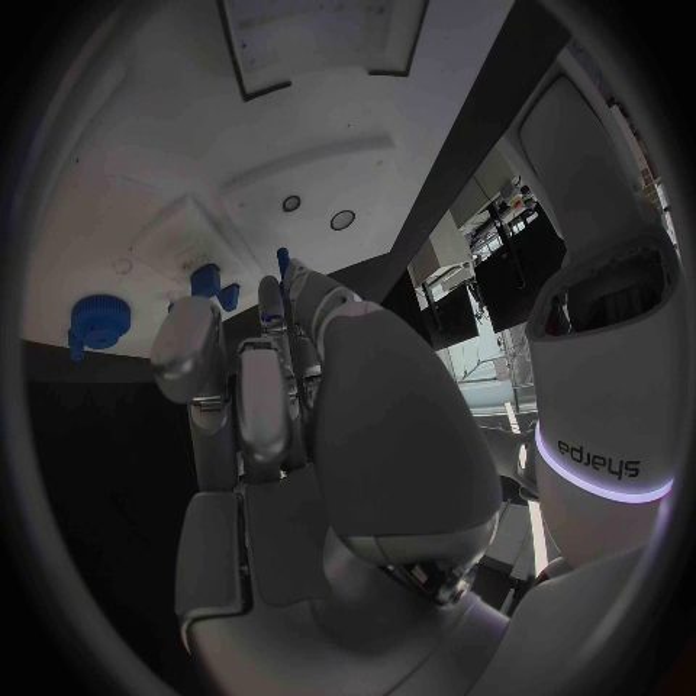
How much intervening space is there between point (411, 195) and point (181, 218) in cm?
18.8

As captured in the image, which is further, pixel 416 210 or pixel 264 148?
pixel 416 210

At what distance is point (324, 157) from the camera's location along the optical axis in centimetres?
9.3

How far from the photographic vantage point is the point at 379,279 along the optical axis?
0.369m

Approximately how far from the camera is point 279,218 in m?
0.123

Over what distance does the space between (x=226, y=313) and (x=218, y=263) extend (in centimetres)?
11.3

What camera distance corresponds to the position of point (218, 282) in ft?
0.443

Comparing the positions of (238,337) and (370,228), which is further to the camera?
(238,337)

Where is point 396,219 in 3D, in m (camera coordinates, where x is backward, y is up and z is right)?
(-0.194, 0.113, 0.059)

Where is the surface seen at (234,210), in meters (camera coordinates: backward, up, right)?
(-0.098, 0.068, -0.068)

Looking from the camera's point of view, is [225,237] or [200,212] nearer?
[200,212]

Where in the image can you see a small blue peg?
(283, 261)

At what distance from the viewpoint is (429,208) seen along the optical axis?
0.644 ft

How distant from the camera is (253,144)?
72mm

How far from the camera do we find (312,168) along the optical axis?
0.097 metres

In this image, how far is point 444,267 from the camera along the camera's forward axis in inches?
52.11

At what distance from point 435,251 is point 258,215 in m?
1.475

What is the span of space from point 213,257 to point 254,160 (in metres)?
0.073
